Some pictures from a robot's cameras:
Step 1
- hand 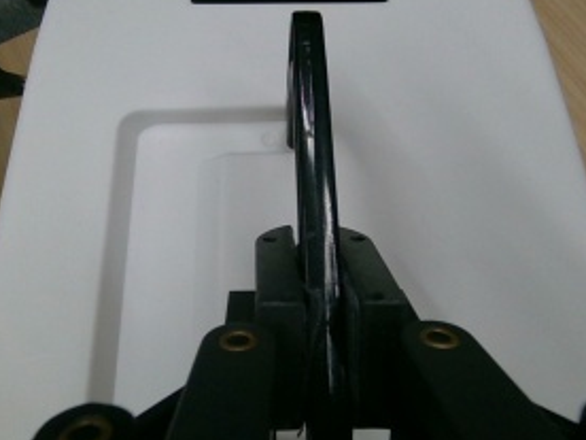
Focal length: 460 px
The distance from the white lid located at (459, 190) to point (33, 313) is 0.11 meters.
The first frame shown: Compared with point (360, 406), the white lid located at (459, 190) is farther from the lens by 0.05 meters.
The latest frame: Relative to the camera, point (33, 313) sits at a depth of 0.10 meters.
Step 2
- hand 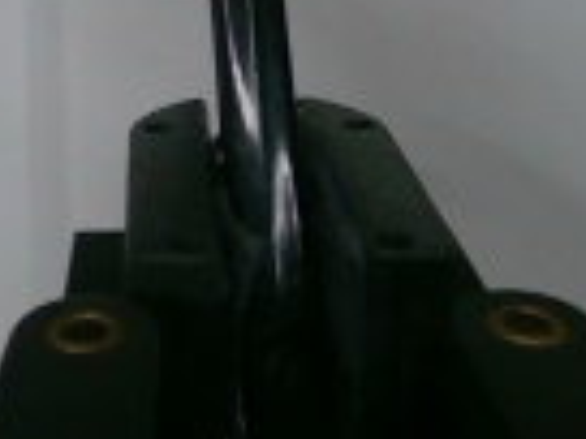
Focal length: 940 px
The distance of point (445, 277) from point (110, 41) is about 0.07 meters.
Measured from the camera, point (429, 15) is 0.13 meters away.
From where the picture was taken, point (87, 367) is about 0.06 meters away.
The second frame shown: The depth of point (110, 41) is 0.12 meters.
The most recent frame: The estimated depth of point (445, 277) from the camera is 0.07 meters.
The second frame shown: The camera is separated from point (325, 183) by 0.08 meters.
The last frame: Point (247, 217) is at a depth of 0.08 meters.
